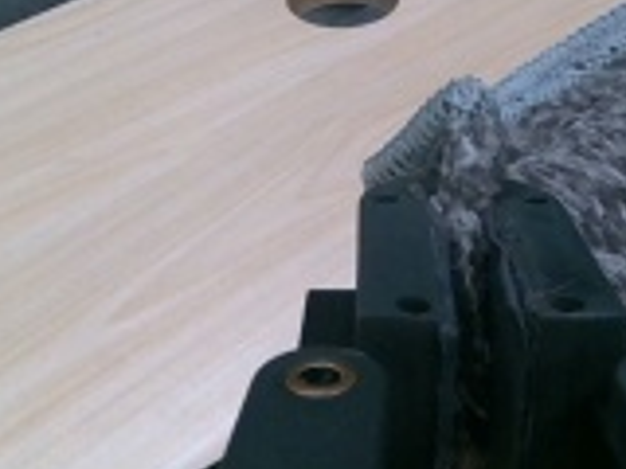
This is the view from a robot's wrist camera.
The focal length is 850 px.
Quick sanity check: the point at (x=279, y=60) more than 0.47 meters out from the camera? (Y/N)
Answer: N
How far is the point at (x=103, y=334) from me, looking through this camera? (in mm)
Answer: 255 millimeters
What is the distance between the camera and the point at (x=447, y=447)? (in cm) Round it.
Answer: 8 centimeters
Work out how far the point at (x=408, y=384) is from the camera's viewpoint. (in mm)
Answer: 78 millimeters
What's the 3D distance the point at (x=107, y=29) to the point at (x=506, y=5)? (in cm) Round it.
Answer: 17 centimeters
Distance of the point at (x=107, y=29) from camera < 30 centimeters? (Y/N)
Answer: N
